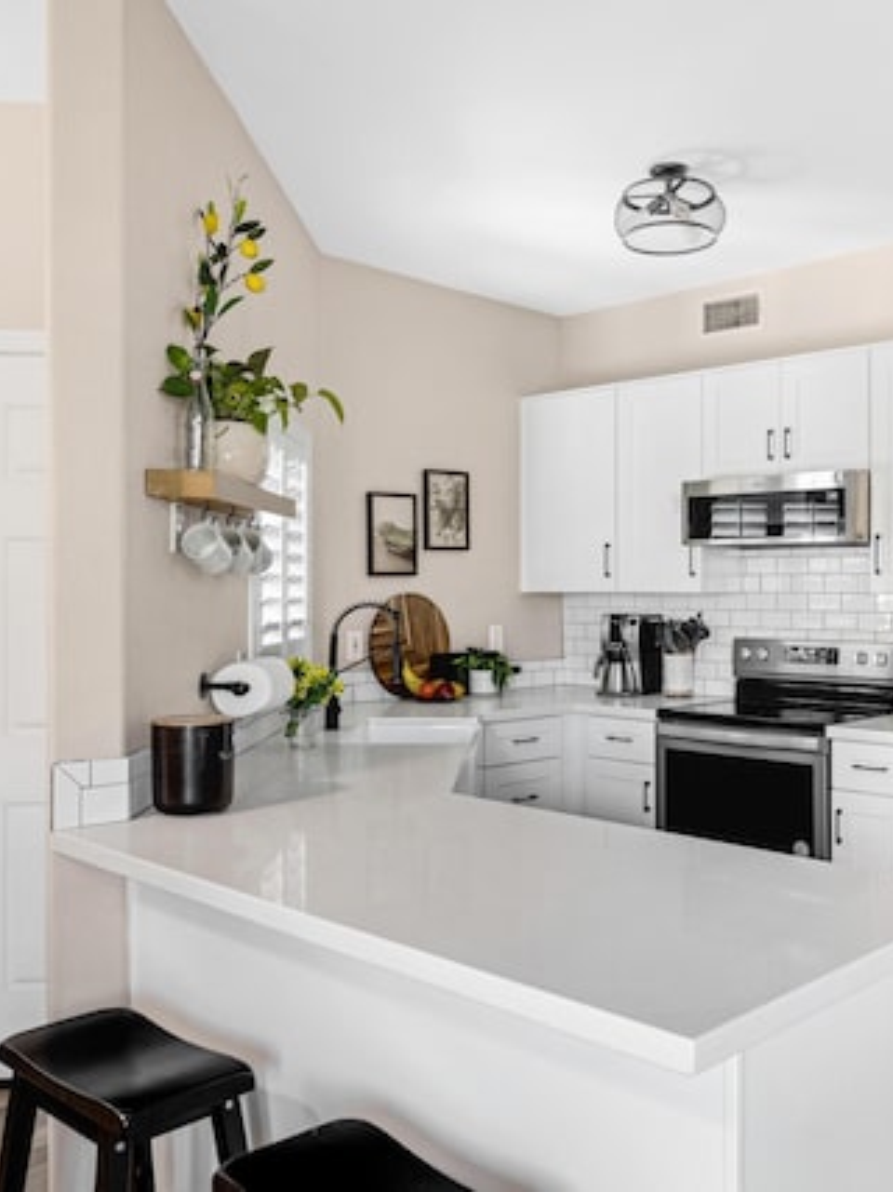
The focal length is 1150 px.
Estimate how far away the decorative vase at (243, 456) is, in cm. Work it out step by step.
Endpoints: (241, 422), (241, 479)
Real span ≈ 13.4 cm
Span in pixels = 479 - 422 = 57 px
Distance = focal length * real span / span in pixels = 1150 * 13.4 / 57 = 270.4 cm
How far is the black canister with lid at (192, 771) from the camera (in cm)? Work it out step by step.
Endpoints: (192, 714), (192, 815)
Real span ≈ 20.6 cm
Span in pixels = 815 - 714 = 101 px
Distance = focal length * real span / span in pixels = 1150 * 20.6 / 101 = 234.6 cm
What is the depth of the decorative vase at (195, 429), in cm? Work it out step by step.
Endpoints: (200, 377), (197, 470)
Real span ≈ 20.9 cm
Span in pixels = sqrt((200 - 197)^2 + (470 - 377)^2) = 93 px
Distance = focal length * real span / span in pixels = 1150 * 20.9 / 93 = 258.4 cm
